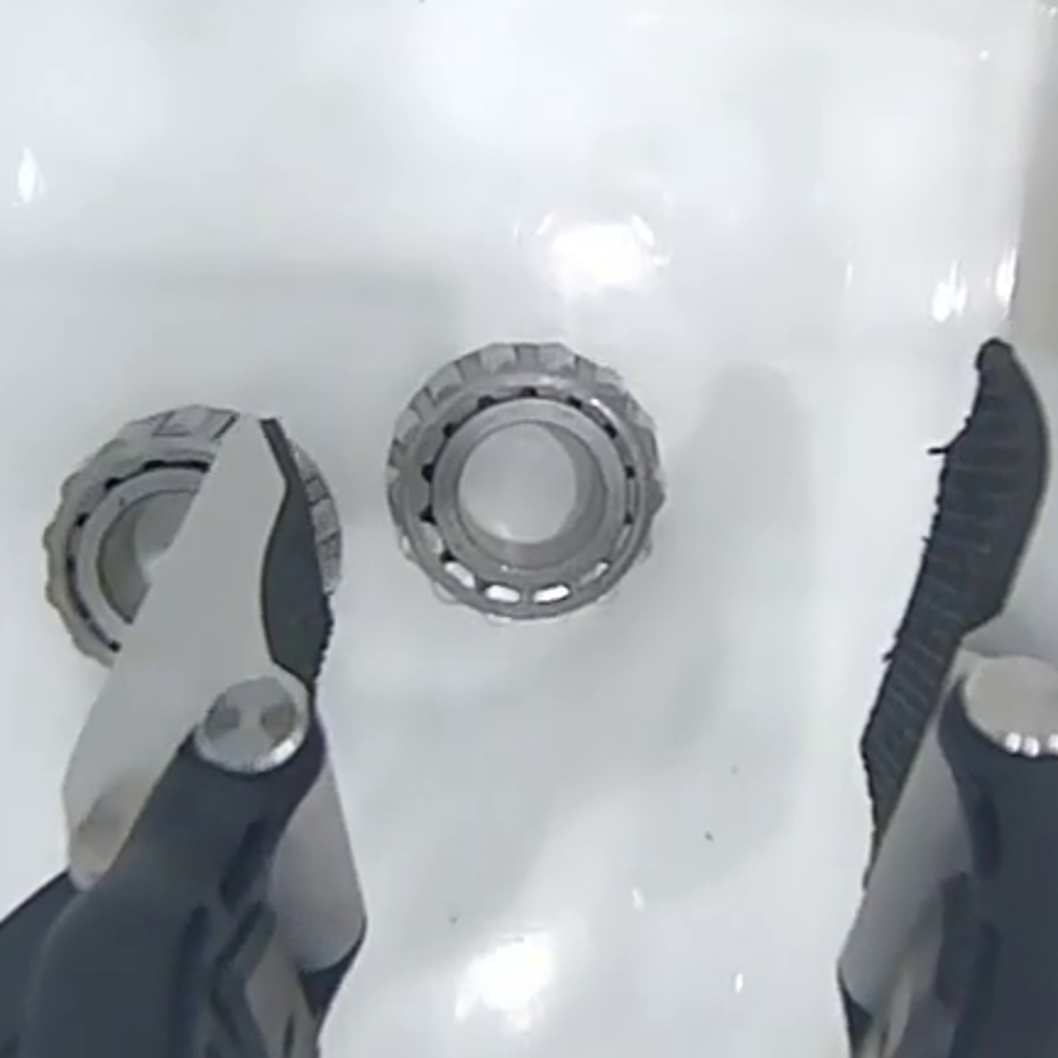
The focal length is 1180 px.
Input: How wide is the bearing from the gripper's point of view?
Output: ~36 millimeters.
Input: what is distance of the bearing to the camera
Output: ~161 millimeters.
